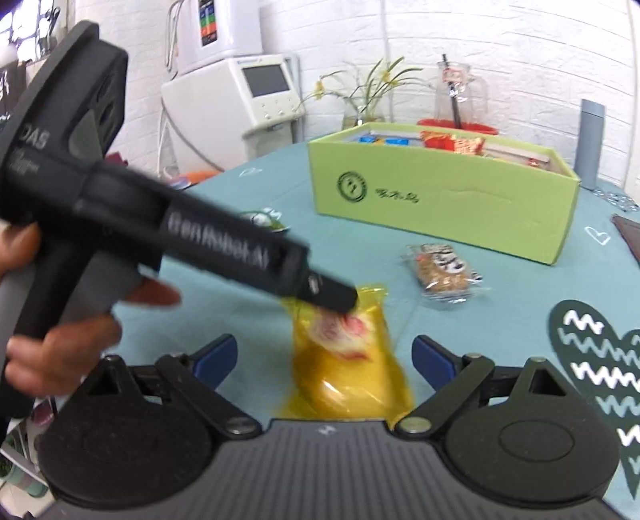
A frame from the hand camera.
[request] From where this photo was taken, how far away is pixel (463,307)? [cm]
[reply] Roughly 20.8cm.
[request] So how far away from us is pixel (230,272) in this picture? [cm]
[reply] 9.4cm.
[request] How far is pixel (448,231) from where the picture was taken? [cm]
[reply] Pixel (448,231) sits about 27.8cm away.
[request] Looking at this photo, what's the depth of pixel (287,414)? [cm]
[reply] Around 15.1cm.
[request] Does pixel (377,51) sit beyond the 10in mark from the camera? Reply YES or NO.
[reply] YES
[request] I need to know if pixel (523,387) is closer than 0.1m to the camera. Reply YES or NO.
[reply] YES
